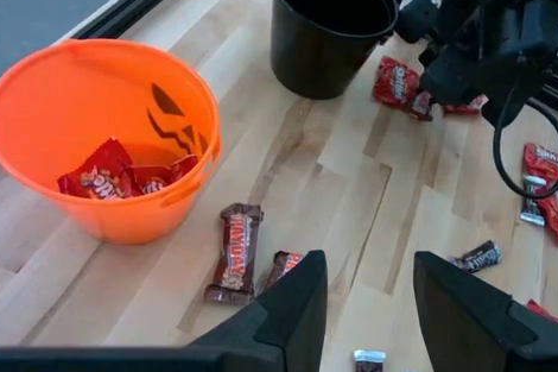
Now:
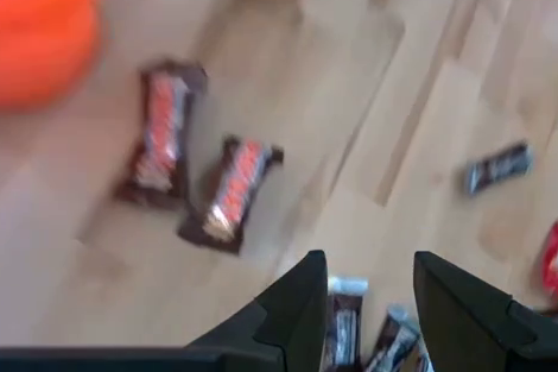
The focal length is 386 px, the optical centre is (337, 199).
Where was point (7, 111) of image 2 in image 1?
[139, 244]
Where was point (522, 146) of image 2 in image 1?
[490, 244]
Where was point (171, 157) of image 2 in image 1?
[243, 265]
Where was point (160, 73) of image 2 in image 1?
[234, 211]
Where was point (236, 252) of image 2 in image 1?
hidden
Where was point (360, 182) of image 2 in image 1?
[371, 278]
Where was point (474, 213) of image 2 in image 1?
hidden
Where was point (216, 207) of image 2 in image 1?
hidden
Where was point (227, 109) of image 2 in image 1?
[275, 234]
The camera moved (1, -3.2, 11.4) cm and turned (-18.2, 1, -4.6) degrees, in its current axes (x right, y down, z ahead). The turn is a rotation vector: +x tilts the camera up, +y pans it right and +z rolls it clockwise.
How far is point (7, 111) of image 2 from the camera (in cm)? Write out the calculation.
Match in image 1: (139, 244)
Lens distortion: small
Without the rotation = (139, 244) rotated by (18.2, -1, 4.6) degrees = (128, 103)
Disparity in x = 128 - 7 = 121 px
Pixels from centre = 128 - 337 = -209 px
Depth = (focal length * move right - pixels from centre * move ahead) / disparity = (386 * 1 - (-209) * 11.4) / 121 = (386 - (-2382.6)) / 121 = 2768.6 / 121 = 22.9 cm
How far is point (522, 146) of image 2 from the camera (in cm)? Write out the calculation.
Match in image 1: (490, 244)
Lens distortion: small
Without the rotation = (490, 244) rotated by (18.2, -1, 4.6) degrees = (484, 132)
Disparity in x = 484 - 522 = -38 px
Pixels from centre = 484 - 337 = 147 px
Depth = (focal length * move right - pixels from centre * move ahead) / disparity = (386 * 1 - 147 * 11.4) / (-38) = (386 - 1675.8) / (-38) = -1289.8 / (-38) = 33.9 cm
